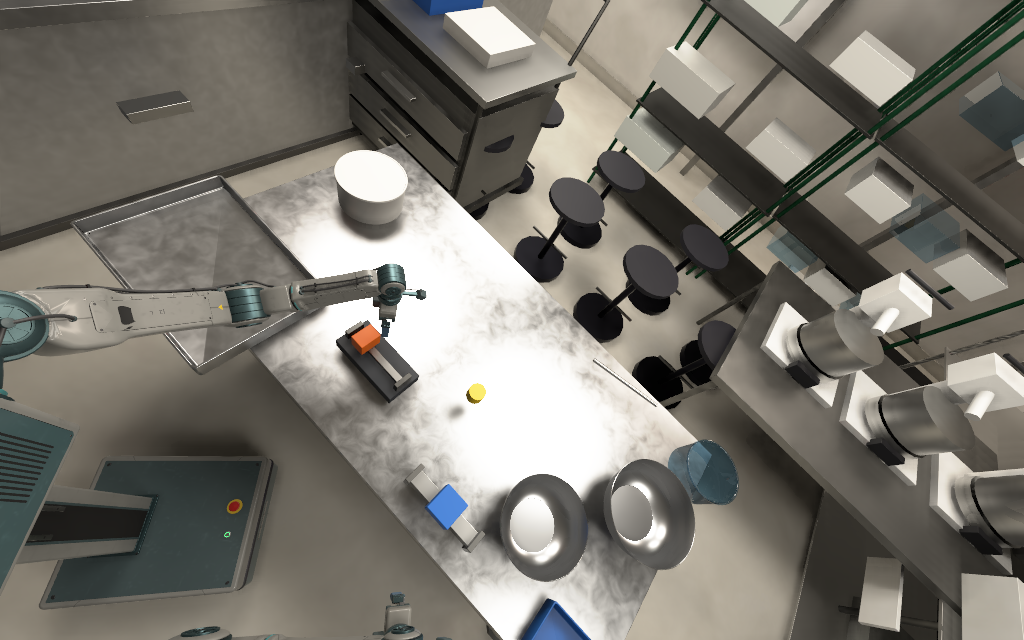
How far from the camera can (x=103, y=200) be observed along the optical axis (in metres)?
1.898

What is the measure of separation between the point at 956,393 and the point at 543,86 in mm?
2541

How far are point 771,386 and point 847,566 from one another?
5.043 feet

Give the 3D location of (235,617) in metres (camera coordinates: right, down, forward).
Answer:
(-1.053, 1.133, 1.444)

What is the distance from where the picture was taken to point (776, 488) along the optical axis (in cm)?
256.5

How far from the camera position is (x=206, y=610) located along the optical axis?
1.427 meters

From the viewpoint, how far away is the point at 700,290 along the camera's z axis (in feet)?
10.662

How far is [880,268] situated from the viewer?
2.816 metres

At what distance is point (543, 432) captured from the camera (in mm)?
1361

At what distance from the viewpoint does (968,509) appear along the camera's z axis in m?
1.845

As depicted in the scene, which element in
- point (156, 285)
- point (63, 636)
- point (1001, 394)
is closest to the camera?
point (156, 285)

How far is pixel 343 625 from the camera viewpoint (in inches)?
60.41

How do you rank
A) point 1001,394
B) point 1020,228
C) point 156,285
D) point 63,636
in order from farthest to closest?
1. point 1020,228
2. point 1001,394
3. point 63,636
4. point 156,285

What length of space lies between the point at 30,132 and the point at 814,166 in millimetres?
4320

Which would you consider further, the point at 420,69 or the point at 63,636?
the point at 420,69

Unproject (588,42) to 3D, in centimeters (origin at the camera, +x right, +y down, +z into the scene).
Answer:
(85.5, -310.1, 423.6)

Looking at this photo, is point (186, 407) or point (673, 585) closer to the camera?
point (186, 407)

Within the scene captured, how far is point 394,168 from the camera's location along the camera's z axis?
1.509 metres

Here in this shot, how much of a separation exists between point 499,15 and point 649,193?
6.325ft

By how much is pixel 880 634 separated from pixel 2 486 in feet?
11.640

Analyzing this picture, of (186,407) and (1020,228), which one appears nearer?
(186,407)

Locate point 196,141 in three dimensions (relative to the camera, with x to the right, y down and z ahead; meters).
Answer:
(-1.674, -0.947, 2.011)

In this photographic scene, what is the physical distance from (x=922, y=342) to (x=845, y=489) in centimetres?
329.5
